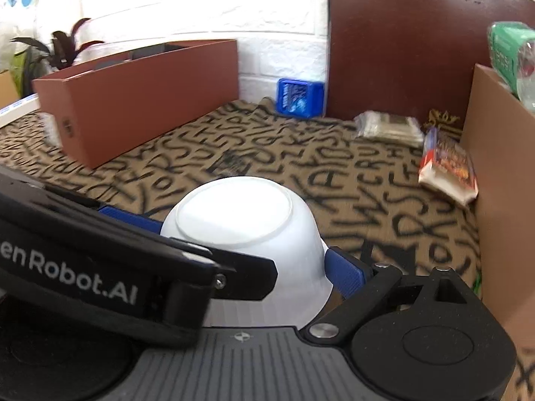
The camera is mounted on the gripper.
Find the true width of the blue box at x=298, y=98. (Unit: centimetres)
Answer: 7 cm
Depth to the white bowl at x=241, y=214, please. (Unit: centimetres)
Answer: 13 cm
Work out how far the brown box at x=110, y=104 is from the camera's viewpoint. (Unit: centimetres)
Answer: 28 cm
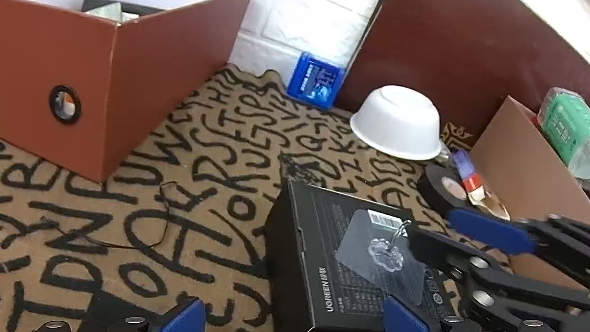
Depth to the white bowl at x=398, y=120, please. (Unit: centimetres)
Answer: 38 cm
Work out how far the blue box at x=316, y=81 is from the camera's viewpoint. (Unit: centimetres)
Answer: 41 cm
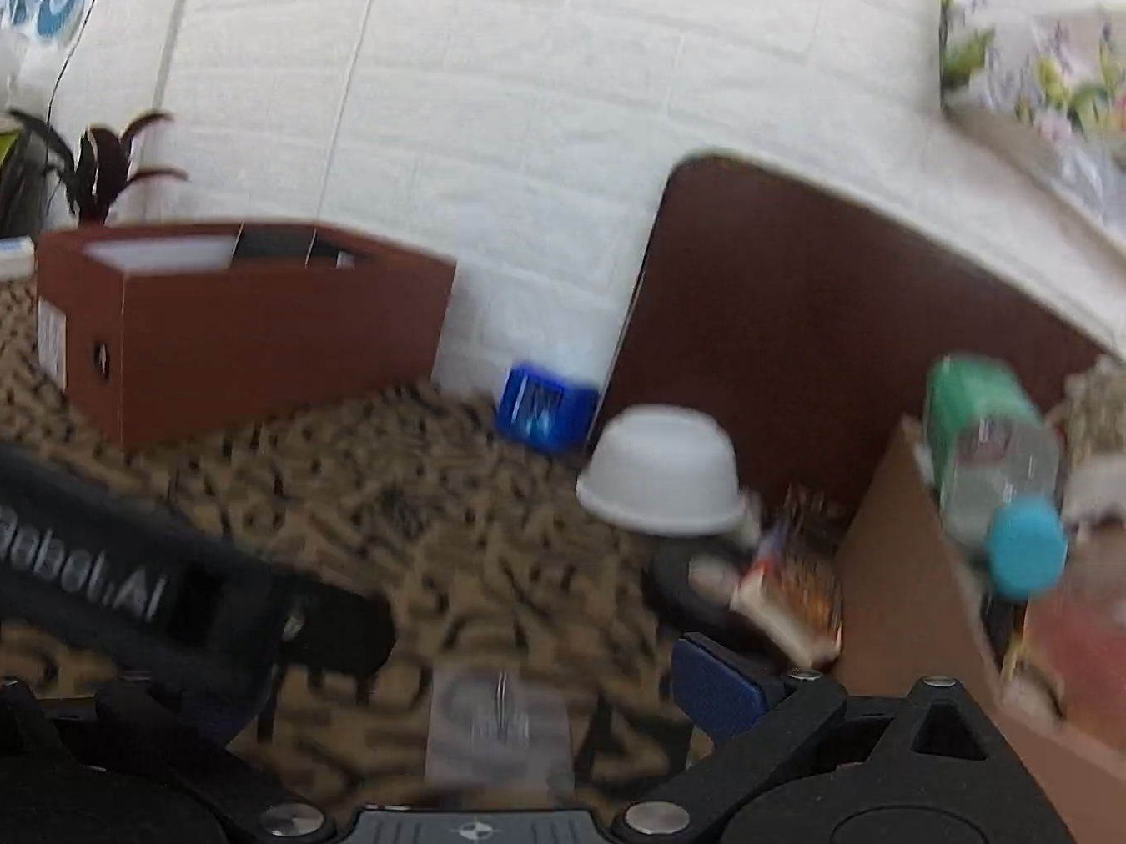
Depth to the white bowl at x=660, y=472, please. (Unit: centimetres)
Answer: 37 cm
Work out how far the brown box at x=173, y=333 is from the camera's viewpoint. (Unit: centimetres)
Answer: 31 cm
